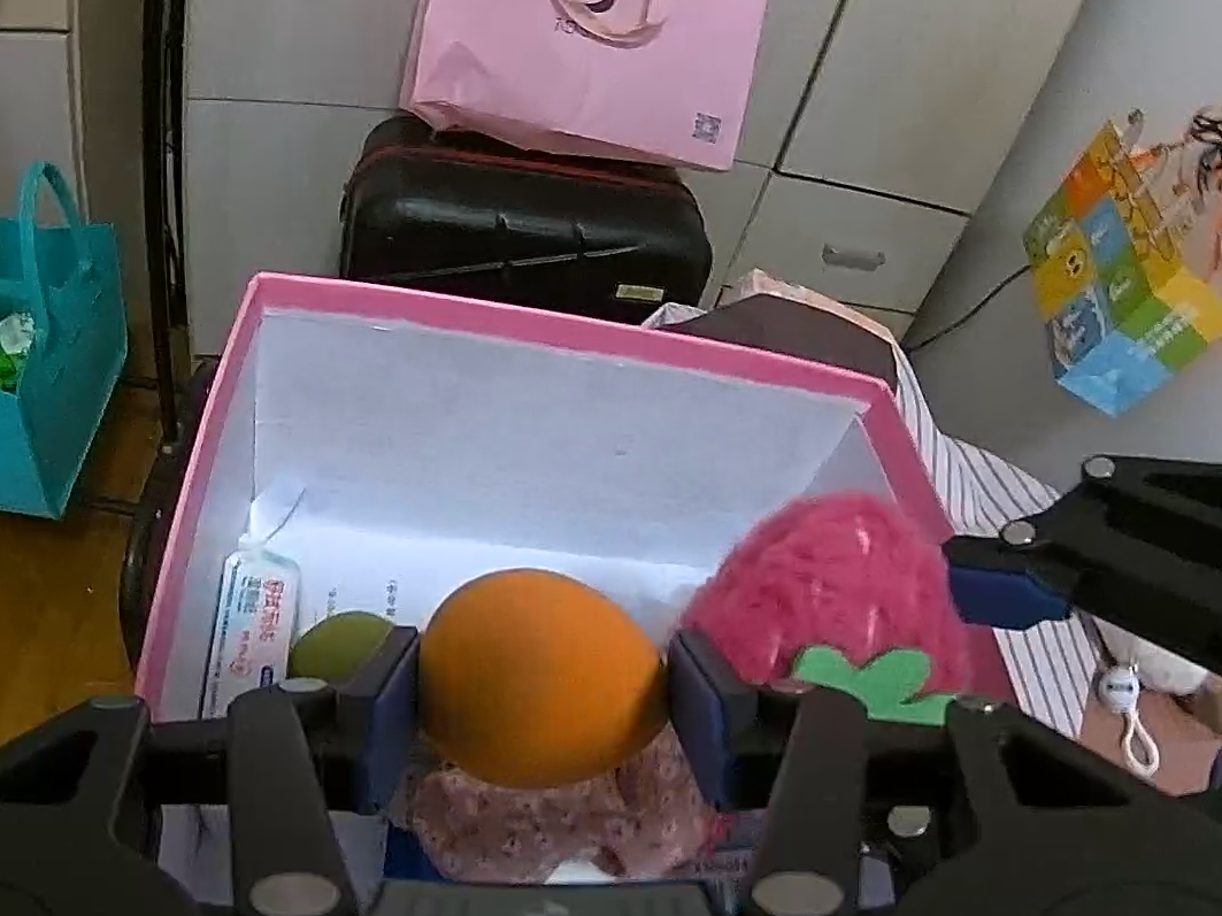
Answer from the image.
Query: Does moving the pink box @ (554, 325) to where the orange ball is mean moving it farther from the camera or closer to the camera?
a) closer
b) farther
Result: a
Query: Horizontally in the image, is the floral cloth @ (554, 820) on the left or the right of the white packet?
a) right
b) left
Result: a
Query: Is the measured width of the orange ball above 7 cm?
a) Yes
b) No
Result: b
Query: Which is it in the photo: is the pink box @ (554, 325) up or down from the floral cloth @ (554, 820)?
a) down
b) up
Result: b
